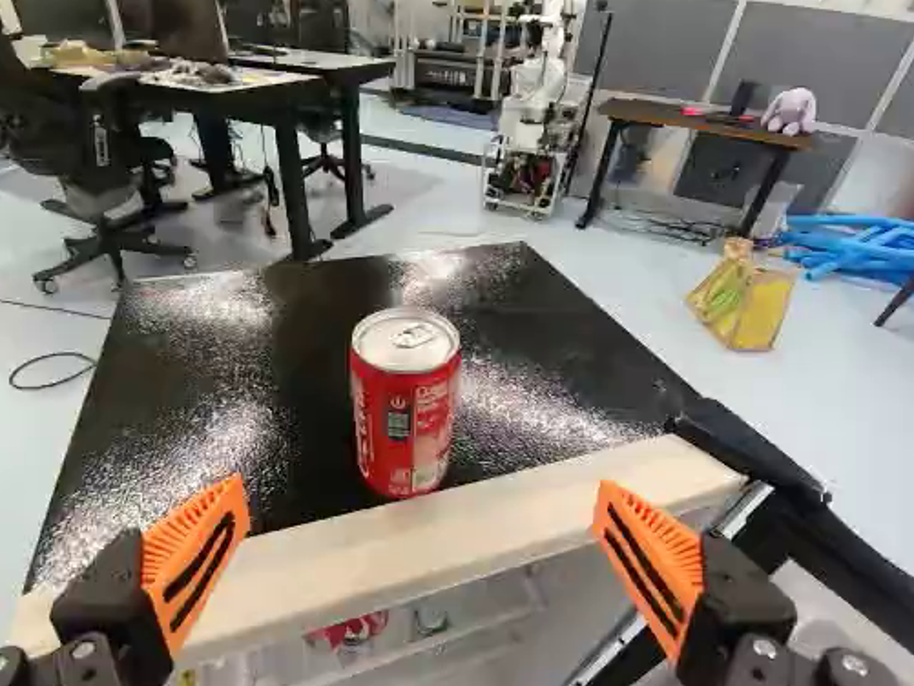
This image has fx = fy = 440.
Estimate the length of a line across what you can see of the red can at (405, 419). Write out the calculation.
True size ~ 11.4 cm
Edges: (405, 307), (405, 498)
Apparent size = 498 - 307 = 191 px
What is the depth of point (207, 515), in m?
0.15
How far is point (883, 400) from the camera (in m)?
1.64
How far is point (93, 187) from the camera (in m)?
1.60
